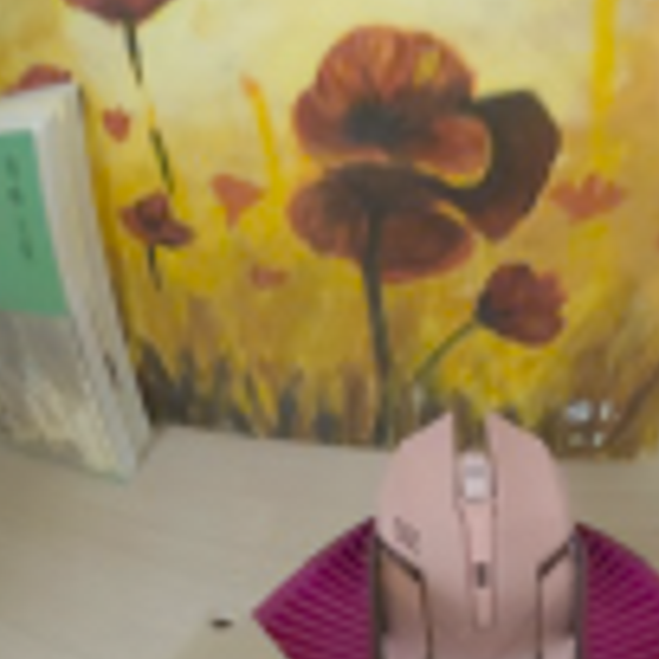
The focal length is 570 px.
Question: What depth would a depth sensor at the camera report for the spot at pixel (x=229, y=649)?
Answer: Roughly 9.5 centimeters.

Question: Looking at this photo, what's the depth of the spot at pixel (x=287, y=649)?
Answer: It's roughly 9.6 centimeters from the lens.

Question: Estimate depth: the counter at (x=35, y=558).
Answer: Roughly 32.7 centimeters from the viewpoint.

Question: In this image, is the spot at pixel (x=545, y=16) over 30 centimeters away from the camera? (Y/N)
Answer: N

